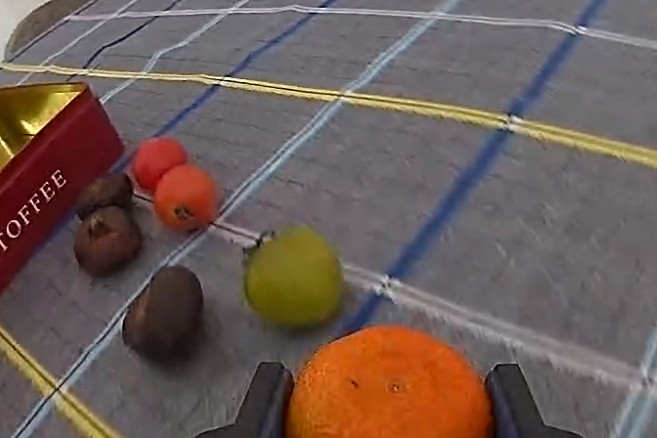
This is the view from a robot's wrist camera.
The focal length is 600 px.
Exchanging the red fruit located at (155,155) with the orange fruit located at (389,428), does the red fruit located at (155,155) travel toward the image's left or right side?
Right.

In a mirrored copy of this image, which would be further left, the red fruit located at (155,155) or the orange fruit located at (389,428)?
The orange fruit.

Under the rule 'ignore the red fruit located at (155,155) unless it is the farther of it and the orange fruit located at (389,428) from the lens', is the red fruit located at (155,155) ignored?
No.

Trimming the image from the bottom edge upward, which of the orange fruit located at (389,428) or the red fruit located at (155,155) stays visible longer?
The red fruit.

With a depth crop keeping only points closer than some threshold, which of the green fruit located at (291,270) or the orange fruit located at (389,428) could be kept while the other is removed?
The orange fruit.

